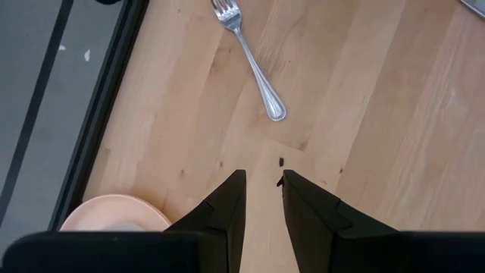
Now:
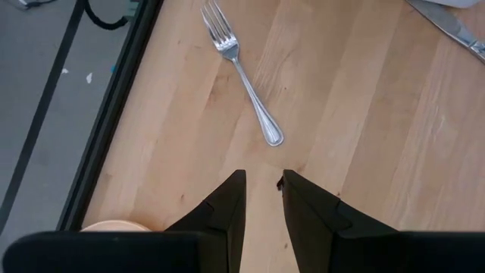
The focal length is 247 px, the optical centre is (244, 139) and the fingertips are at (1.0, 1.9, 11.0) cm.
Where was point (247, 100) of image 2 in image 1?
[249, 73]
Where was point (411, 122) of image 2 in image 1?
[420, 97]
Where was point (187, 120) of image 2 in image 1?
[187, 93]
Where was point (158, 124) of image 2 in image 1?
[157, 98]
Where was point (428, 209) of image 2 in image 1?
[431, 187]
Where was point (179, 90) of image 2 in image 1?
[179, 63]
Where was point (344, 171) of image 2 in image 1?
[348, 147]
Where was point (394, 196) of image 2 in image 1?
[398, 172]
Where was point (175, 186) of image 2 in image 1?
[175, 161]
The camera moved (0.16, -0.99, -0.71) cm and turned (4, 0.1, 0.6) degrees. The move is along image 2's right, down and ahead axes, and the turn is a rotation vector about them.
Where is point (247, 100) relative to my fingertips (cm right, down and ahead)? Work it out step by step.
Same point in image 1: (249, 73)
Lens distortion: small
Corrected for the turn = (249, 73) rotated by (-4, -0.1, -0.6) degrees = (248, 91)
Shift in y = 91 - 100 = -9 px, too small to triangulate
Depth ≈ 30.6 cm
Right of the camera = (x - centre x) * depth / focal length = (247 - 244) * 30.6 / 247 = 0.4 cm
Down from the camera = (y - centre y) * depth / focal length = (100 - 139) * 30.6 / 247 = -4.8 cm
From the fingertips = (right, down, depth) - fingertips = (0.4, -4.8, 30.6) - (1.0, 1.9, 11.0) = (-0.6, -6.7, 19.6) cm
Between the fingers? no
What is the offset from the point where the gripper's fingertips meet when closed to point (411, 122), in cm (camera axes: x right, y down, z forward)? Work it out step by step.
Same point in image 1: (420, 97)
Lens distortion: small
Corrected for the turn = (420, 97) rotated by (-4, -0.1, -0.6) degrees = (417, 113)
Shift in y = 113 - 122 = -9 px, too small to triangulate
Depth ≈ 27.1 cm
Right of the camera ≈ 18.6 cm
Down from the camera ≈ -1.8 cm
From the fingertips = (right, down, depth) - fingertips = (18.6, -1.8, 27.1) - (1.0, 1.9, 11.0) = (17.6, -3.7, 16.1) cm
Between the fingers? no
